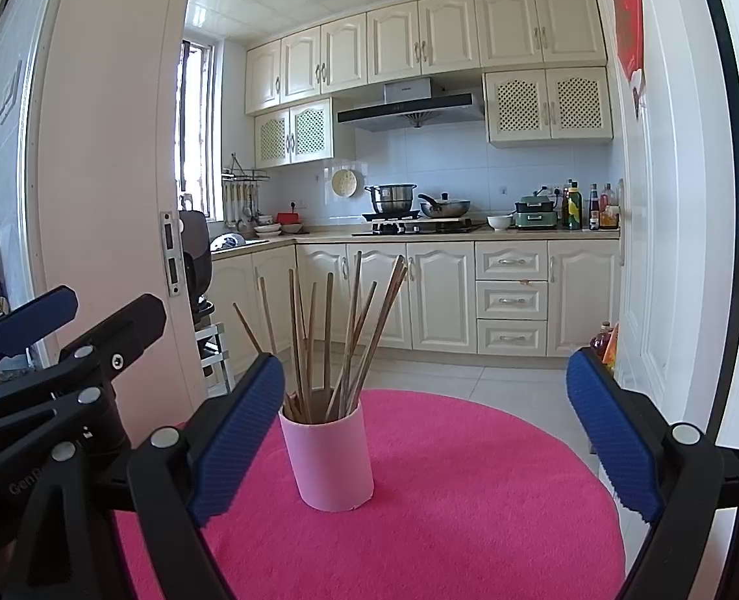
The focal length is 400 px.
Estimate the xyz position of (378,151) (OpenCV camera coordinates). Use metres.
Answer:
(0.049, -1.084, 2.811)

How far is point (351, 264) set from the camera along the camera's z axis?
256.4 cm

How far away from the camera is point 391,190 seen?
2571 mm

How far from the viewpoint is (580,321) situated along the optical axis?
1.982 meters

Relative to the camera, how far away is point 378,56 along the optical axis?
7.448 feet

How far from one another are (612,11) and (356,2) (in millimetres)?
2046

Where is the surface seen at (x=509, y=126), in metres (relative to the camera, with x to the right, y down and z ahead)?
(0.822, -1.025, 2.127)

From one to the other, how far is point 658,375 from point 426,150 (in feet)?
7.871

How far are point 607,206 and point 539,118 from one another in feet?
2.177

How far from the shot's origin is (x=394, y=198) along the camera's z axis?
101.59 inches

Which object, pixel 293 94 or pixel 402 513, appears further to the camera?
pixel 293 94

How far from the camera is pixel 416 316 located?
2448mm

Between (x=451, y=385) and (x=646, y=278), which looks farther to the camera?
(x=451, y=385)

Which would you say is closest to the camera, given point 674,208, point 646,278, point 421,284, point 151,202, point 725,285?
point 725,285

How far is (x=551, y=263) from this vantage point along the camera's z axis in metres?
1.983

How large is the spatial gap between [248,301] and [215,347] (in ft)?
3.798

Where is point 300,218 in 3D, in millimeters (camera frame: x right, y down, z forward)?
(-584, -664, 3267)

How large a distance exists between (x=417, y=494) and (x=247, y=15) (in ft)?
9.626

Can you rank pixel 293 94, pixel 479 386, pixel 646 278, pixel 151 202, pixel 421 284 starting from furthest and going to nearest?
pixel 293 94
pixel 421 284
pixel 479 386
pixel 646 278
pixel 151 202

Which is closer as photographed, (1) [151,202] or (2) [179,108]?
(1) [151,202]

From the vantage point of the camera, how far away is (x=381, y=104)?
2.355 m

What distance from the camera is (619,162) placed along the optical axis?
1.798 metres

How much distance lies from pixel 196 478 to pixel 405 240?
232.3cm
